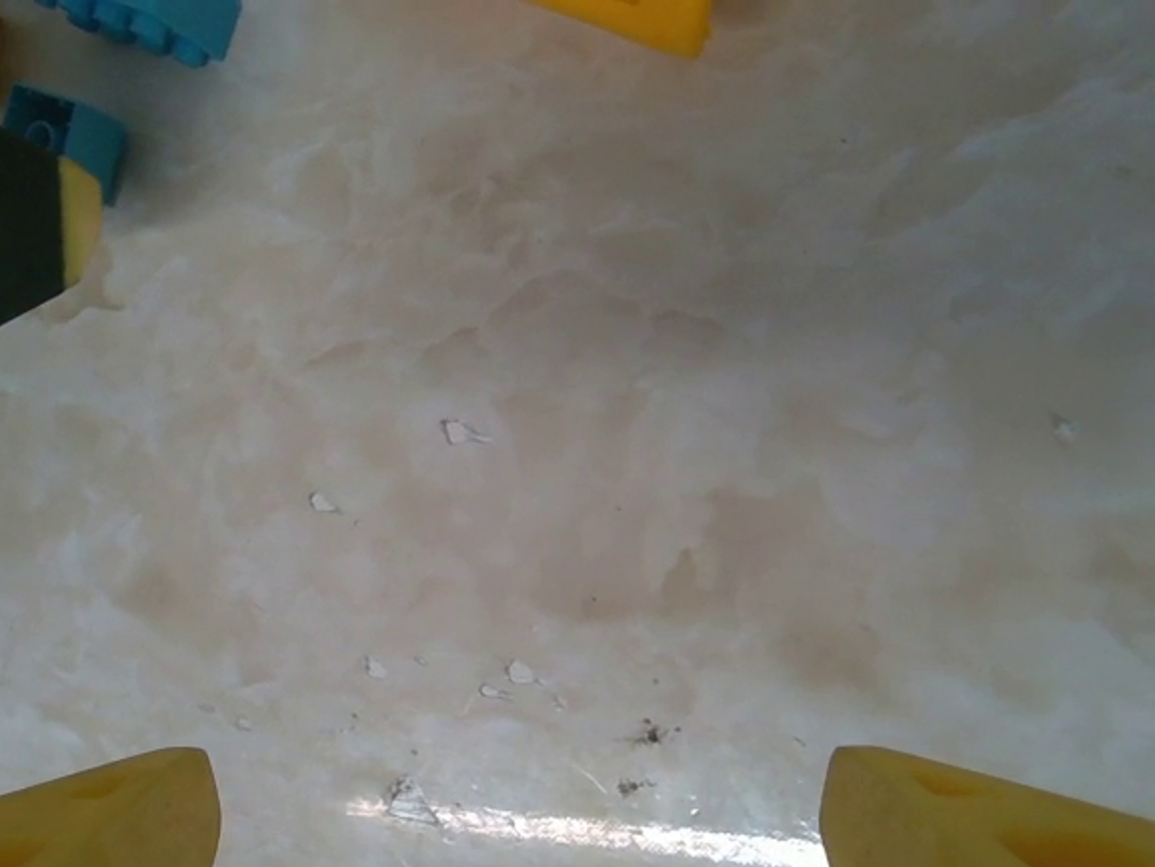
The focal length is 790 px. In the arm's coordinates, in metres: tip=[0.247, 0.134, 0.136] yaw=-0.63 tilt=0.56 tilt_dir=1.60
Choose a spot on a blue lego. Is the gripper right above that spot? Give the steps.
Blue lego: at (63, 125)
Spot straight below the gripper: (686, 613)
Gap right in the image ~ -0.200 m
Gap up in the image ~ 0.154 m
Image right, in the arm's axes = (cos(yaw), sin(yaw)) = (cos(-0.63), sin(-0.63)) = (0.808, -0.589)
Image up, in the arm's axes = (-sin(yaw), cos(yaw)) = (0.589, 0.808)
Move = gap right * image right + gap up * image up = -0.200 * (0.808, -0.589) + 0.154 * (0.589, 0.808) = (-0.071, 0.242) m
Goal = tip + move = (0.247, 0.134) + (-0.071, 0.242) = (0.176, 0.376) m
Distance to move = sqrt((-0.071)**2 + 0.242**2) = 0.252 m
Lined up (within 0.02 m)? 0.252 >= 0.02, so no
